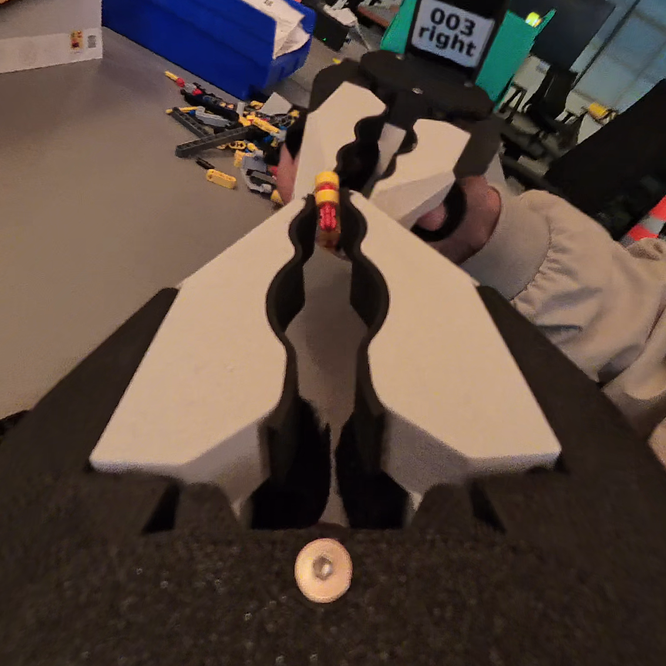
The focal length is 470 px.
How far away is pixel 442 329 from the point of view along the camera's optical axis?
8.7 centimetres

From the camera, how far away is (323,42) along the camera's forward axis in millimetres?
993

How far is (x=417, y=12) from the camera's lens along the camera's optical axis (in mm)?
221

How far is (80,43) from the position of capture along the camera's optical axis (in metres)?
0.394

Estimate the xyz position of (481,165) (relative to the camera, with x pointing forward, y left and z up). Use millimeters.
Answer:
(193, -64, 73)

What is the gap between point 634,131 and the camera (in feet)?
3.960

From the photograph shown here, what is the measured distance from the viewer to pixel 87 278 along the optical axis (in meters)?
0.251

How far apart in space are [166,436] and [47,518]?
0.016 meters

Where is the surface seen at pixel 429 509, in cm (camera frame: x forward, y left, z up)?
(6.4, -1.2, -2.1)

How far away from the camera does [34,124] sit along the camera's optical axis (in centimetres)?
31.4

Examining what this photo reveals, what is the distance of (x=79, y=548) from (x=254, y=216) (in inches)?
12.95

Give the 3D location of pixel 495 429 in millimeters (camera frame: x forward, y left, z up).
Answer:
(72, -24, -13)

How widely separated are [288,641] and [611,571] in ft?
0.120

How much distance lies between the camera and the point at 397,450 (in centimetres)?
7.5

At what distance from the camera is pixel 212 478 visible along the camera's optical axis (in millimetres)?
69
